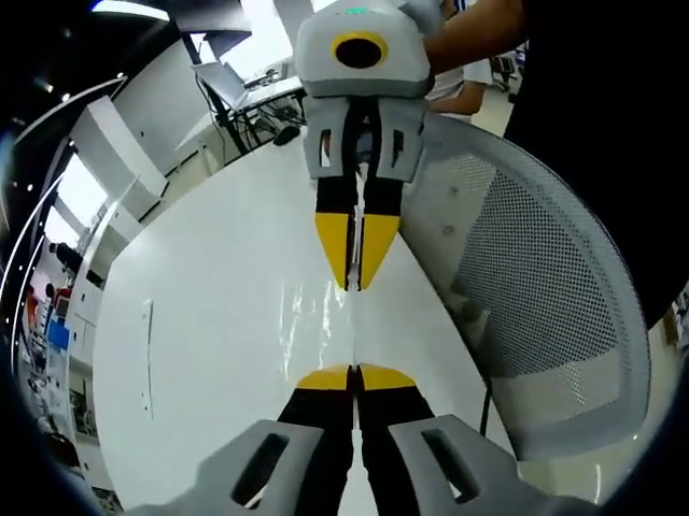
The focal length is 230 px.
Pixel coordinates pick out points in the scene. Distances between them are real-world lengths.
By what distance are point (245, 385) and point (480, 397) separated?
0.306 m

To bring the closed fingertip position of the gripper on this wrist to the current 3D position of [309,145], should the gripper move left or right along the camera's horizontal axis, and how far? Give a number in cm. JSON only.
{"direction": "left", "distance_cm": 2.6}

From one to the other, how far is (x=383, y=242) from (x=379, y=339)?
160 mm

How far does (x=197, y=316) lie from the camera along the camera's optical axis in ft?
1.150

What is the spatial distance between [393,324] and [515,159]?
23.5 centimetres

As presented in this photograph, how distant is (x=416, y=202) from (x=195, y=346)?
44.4 centimetres

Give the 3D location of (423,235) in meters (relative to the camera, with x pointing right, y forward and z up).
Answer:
(0.106, 0.324, 0.034)

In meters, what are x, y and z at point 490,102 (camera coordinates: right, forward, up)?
(1.818, 2.031, 2.046)

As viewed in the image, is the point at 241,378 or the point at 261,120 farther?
the point at 261,120

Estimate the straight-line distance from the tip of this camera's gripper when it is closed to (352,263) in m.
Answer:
0.059

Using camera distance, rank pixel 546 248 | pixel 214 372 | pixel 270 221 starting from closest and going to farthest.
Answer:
pixel 546 248 < pixel 214 372 < pixel 270 221

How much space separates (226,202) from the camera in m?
0.527

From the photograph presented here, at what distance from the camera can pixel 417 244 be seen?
33.7 centimetres

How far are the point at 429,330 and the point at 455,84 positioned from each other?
89.3 cm

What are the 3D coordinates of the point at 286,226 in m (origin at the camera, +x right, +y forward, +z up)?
(-0.119, 0.408, 0.061)

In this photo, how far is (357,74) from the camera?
0.329 ft

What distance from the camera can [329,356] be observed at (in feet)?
0.871

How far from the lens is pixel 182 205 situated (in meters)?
0.629

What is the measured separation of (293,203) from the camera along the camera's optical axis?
1.444ft

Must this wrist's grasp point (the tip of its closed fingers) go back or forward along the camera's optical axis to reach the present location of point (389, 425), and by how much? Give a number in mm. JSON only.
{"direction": "back", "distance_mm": 62}

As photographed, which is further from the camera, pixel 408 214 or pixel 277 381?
pixel 408 214

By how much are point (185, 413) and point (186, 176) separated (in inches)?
162.44

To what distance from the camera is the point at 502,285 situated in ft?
0.724

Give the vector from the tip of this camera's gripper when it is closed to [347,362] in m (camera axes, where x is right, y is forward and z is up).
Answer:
(-0.002, 0.132, -0.075)

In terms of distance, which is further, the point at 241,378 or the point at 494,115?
the point at 494,115

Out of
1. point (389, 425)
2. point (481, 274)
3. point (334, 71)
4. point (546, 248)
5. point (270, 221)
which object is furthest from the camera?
point (270, 221)

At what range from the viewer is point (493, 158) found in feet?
0.635
